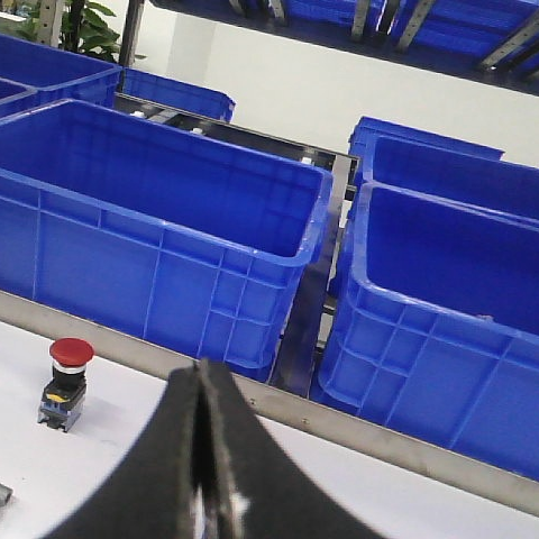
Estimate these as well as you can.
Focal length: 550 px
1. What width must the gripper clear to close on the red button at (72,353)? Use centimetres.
3.8
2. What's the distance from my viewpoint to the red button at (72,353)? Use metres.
0.485
